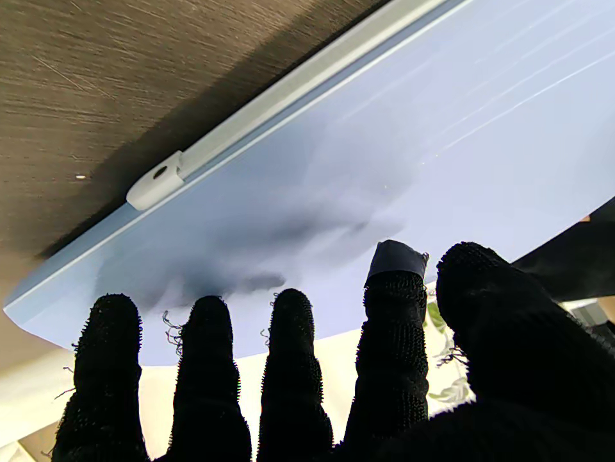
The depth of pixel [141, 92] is 11 cm.
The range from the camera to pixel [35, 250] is 16 cm.
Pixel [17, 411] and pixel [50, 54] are 38 cm apart.
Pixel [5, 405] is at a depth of 31 cm.
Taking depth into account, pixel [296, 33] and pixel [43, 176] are 11 cm apart.
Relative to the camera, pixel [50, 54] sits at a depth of 9 cm.
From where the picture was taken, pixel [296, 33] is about 12 cm away.
